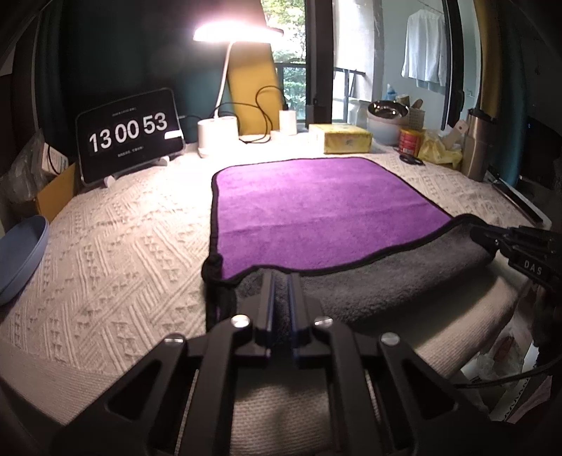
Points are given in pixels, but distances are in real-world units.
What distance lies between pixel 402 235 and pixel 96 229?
1.254 feet

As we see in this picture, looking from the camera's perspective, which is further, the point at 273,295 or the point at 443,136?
the point at 443,136

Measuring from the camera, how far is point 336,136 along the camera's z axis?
1.324 ft

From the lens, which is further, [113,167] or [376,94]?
[376,94]

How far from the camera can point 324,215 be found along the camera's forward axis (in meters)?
0.233

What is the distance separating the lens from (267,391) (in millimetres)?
96

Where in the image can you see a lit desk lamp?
[217, 136]

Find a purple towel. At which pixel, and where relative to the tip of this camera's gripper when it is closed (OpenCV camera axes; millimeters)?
[309, 211], offset (34, -52, 110)

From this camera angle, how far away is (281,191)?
0.911 feet

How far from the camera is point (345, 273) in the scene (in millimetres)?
158

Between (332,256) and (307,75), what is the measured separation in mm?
668

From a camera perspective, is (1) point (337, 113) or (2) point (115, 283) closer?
(2) point (115, 283)

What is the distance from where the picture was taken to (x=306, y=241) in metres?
0.199

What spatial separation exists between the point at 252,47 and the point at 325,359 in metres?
0.539

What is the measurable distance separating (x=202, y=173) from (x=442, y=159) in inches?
20.69

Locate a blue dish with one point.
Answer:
(20, 255)

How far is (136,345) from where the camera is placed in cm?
11.0

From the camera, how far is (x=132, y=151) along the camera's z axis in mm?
361

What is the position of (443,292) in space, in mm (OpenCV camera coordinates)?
(134, 53, 133)

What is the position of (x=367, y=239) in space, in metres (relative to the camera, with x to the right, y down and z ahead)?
(0.086, 0.013, 0.198)

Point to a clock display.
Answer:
(130, 132)
